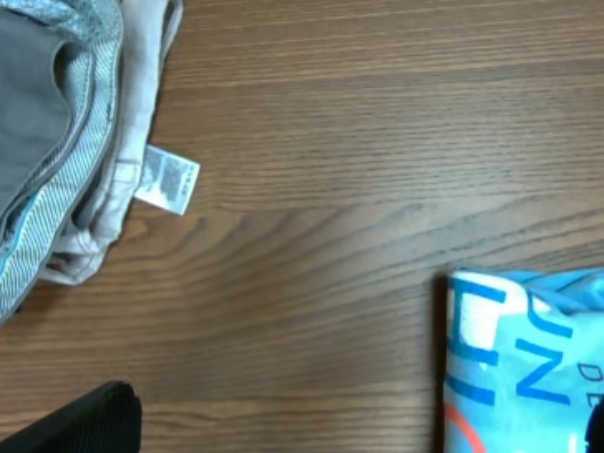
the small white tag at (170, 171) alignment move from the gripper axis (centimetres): left 13.4, then down 5.7
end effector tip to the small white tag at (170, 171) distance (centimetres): 30.6
